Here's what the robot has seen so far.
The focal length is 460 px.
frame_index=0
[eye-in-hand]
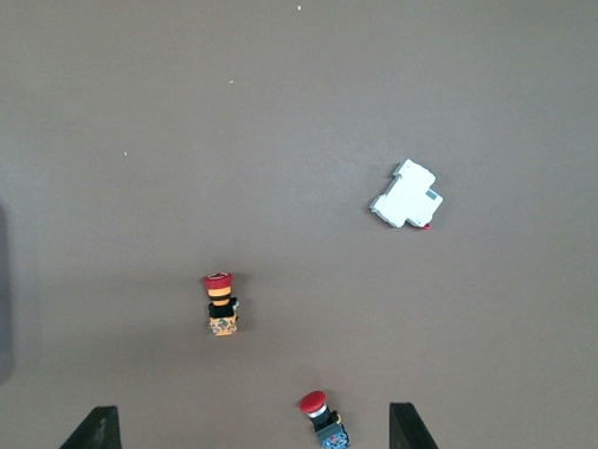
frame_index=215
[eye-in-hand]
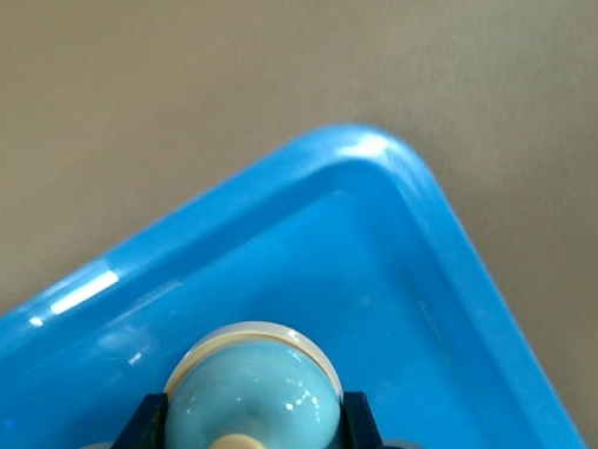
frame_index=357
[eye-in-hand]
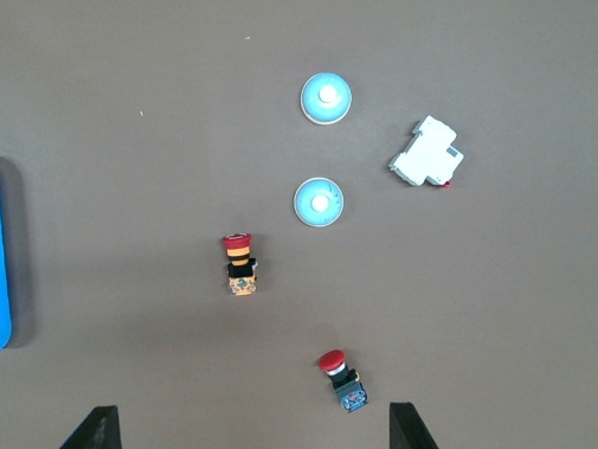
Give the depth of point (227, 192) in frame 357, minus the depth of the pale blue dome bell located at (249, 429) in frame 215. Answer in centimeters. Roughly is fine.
48 centimetres
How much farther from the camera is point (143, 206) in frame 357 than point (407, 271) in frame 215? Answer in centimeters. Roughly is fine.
40 centimetres
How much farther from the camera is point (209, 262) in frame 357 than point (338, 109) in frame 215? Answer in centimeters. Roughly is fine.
41 centimetres
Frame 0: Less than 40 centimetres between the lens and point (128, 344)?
No
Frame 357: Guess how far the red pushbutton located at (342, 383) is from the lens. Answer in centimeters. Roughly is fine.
61 centimetres
